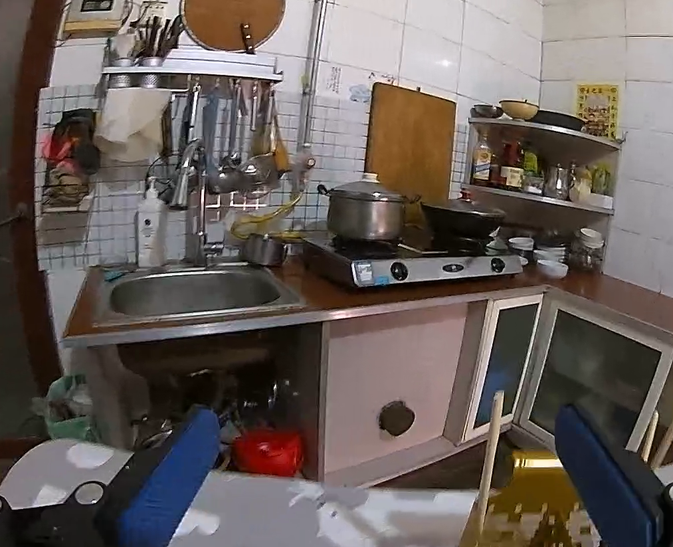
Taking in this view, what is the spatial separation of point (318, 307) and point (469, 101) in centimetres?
133.5

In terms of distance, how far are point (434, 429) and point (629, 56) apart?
6.435ft

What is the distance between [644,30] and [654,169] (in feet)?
2.401

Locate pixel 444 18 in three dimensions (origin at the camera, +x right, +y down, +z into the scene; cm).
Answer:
(45.6, -117.1, 156.9)

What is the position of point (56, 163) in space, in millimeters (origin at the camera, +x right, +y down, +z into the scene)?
(-882, -347, 1032)

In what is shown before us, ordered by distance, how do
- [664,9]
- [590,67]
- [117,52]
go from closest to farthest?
1. [117,52]
2. [664,9]
3. [590,67]

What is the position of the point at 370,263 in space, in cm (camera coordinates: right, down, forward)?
(9.1, -2.7, 111.0)

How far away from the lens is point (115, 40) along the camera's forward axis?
1.006 meters

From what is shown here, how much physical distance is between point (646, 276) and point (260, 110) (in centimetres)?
177.1

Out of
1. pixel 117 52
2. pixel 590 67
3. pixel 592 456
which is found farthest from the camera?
pixel 590 67

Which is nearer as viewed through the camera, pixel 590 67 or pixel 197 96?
pixel 197 96

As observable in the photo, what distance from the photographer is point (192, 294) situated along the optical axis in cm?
103.4

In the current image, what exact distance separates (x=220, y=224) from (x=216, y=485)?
105.1 centimetres

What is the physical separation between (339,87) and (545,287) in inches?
42.67

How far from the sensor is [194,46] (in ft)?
3.842

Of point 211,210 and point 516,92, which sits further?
point 516,92

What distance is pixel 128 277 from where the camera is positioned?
1.117 meters

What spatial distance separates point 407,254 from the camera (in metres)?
1.238

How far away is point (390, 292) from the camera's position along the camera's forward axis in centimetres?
113.7

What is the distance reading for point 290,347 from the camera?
1.179m

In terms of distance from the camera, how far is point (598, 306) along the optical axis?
120.5 cm

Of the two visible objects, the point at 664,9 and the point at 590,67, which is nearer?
the point at 664,9

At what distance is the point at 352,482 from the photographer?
1182mm
